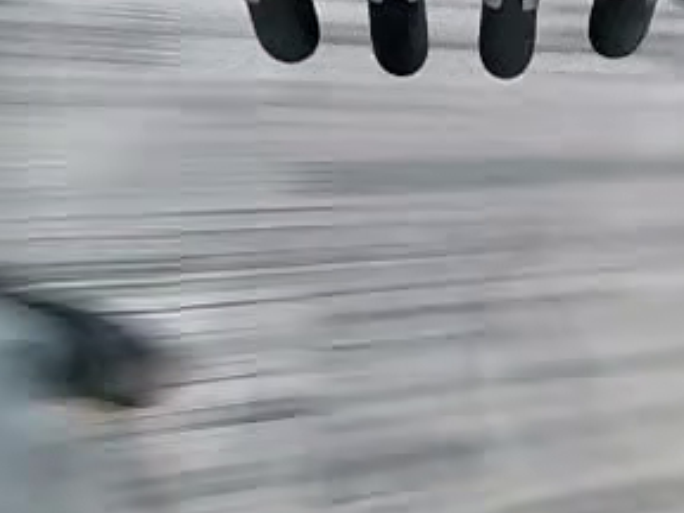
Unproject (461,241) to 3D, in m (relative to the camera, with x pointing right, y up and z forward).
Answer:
(0.100, 0.013, 0.614)

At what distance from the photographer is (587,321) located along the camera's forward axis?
0.641 meters

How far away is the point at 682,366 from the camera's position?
661 millimetres

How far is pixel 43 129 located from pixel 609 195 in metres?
0.440

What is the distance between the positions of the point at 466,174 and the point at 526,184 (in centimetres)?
5.4

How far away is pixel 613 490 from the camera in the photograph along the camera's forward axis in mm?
664

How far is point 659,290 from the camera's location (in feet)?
2.126

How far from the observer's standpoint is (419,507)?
63.5cm

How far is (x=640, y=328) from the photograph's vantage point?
649 millimetres

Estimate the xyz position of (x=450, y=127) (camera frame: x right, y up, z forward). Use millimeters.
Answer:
(88, 107, 602)

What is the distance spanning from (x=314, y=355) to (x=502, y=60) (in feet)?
1.397

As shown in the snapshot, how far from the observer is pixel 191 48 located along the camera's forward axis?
0.568 m

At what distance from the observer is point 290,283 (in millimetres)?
598

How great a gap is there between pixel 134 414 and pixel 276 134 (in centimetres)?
22.9

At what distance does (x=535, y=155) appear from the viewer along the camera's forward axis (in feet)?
2.018

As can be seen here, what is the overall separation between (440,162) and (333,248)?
11.1cm

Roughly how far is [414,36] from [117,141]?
41.6 centimetres

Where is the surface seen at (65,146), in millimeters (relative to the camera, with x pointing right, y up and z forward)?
(-185, 77, 565)
